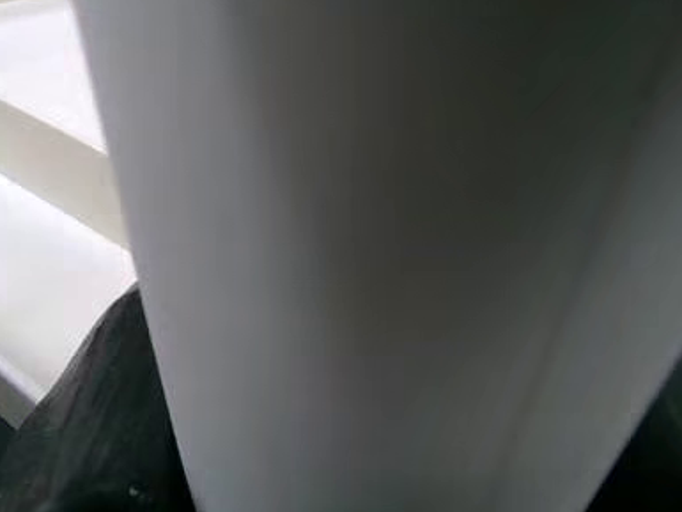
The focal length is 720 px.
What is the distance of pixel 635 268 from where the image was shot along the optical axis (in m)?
0.055

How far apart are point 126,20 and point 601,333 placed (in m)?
0.044

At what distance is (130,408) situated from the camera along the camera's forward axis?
61mm

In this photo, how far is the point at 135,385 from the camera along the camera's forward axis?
6.3 cm

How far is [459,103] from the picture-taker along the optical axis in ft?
0.150

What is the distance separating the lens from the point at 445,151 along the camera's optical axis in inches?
1.88

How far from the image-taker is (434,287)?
5.4 centimetres

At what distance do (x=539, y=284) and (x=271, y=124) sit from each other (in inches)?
0.90

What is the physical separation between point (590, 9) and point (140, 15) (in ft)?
0.098

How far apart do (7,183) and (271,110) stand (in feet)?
0.529

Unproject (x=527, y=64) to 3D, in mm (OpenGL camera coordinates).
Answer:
(11, 12, -44)

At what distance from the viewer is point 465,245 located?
0.052 metres

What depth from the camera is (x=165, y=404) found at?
6.3cm

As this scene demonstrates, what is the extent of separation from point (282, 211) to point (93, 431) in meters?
0.025

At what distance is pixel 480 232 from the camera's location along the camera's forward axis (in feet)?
0.168

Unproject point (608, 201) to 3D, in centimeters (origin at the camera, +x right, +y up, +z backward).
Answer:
(1.8, 0.4, -5.0)

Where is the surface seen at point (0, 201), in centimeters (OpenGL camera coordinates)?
(-8.9, 1.4, -18.0)
